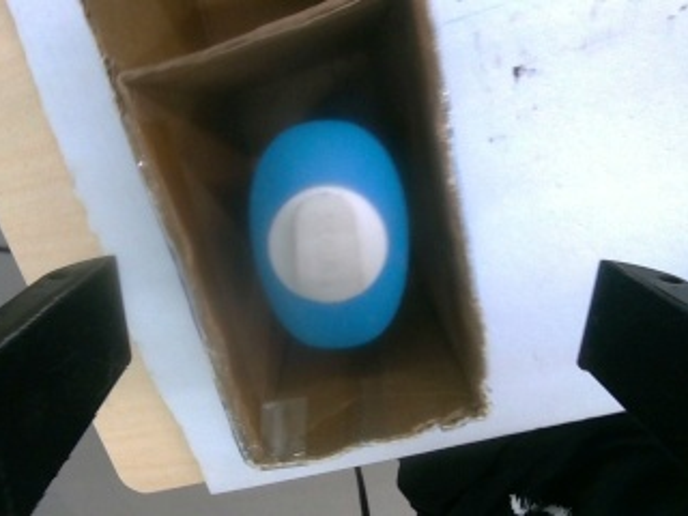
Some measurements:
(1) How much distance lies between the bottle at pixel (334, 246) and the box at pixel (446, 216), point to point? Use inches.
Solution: Roughly 2.1 inches.
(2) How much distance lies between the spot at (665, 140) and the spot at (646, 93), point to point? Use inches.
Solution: Roughly 1.3 inches.
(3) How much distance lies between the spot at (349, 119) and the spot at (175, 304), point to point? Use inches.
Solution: Roughly 7.0 inches.
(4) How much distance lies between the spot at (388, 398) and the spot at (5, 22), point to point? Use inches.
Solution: Roughly 13.1 inches.
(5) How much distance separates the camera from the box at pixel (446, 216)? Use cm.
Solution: Roughly 16.1 centimetres.
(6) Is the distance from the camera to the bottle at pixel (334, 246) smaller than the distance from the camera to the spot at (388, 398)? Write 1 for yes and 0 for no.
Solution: 1
